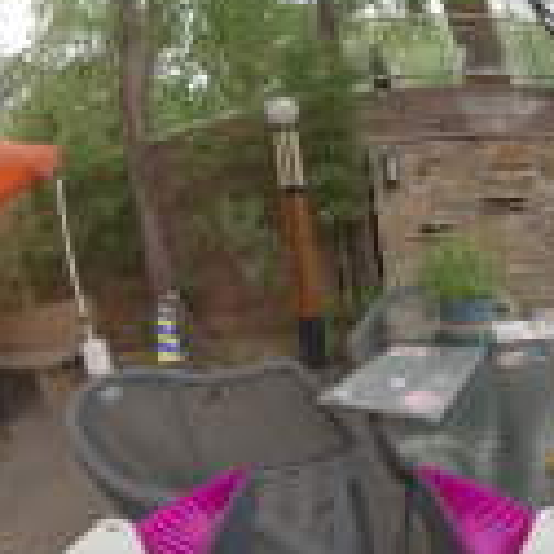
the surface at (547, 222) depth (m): 2.96
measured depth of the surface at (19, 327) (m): 3.15
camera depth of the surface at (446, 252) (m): 0.80
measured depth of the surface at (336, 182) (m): 2.97
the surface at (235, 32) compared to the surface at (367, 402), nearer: surface at (367, 402)
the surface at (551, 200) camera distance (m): 2.92
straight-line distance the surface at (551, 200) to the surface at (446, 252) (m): 3.13
